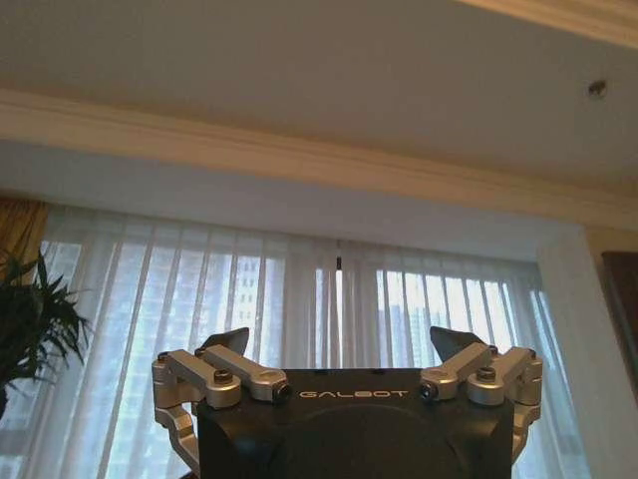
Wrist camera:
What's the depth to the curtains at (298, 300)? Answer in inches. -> It's about 107.8 in away.
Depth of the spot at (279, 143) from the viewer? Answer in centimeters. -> The camera is 207.7 cm from the spot at (279, 143).
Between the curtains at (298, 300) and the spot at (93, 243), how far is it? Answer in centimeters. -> That's roughly 140.6 cm.
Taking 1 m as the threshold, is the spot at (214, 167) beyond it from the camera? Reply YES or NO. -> YES
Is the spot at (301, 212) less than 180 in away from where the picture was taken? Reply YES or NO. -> YES
